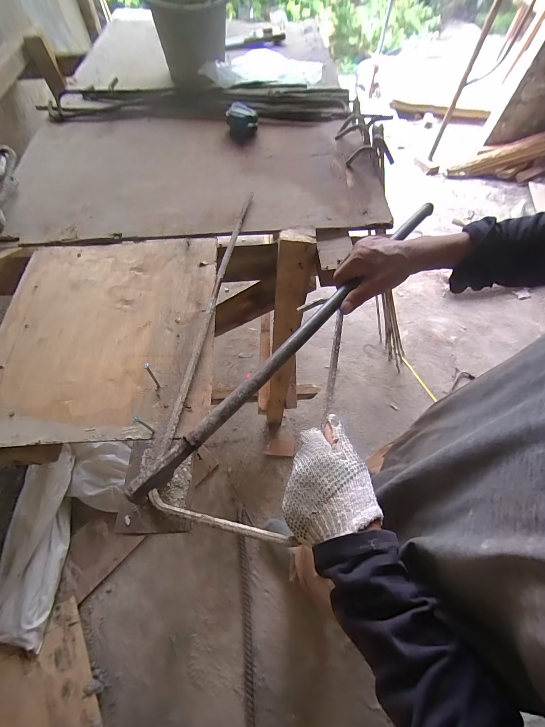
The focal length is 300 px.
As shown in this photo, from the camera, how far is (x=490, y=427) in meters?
0.236

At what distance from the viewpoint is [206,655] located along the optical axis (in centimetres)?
99.5

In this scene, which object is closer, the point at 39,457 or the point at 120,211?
the point at 39,457

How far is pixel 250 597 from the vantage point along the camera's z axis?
41.87 inches

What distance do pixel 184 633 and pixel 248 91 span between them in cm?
167.7

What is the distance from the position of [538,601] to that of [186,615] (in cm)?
126.1

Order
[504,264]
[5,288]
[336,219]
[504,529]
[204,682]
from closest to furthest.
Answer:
[504,529] → [504,264] → [336,219] → [5,288] → [204,682]

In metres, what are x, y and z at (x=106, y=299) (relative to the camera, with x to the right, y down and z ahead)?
(-0.277, -0.107, 0.498)

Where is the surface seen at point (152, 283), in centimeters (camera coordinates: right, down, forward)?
(-20.8, -13.8, 51.7)

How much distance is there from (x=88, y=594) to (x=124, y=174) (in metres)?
1.321

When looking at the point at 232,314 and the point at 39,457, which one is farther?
the point at 232,314

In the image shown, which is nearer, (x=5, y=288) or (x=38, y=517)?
(x=5, y=288)

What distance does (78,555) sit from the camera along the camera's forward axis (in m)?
1.097

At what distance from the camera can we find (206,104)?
2.483ft

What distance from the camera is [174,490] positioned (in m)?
0.358

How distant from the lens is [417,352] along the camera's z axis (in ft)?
5.083

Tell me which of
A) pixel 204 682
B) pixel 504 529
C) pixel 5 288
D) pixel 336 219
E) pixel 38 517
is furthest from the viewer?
pixel 38 517

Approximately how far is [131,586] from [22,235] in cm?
116.6

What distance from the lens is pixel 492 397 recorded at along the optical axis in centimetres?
27.4

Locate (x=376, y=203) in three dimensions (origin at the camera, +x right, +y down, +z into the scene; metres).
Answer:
(0.210, -0.322, 0.602)

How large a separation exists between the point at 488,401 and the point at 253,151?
2.357ft

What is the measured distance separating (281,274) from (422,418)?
0.372 metres

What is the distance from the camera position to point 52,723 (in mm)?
865
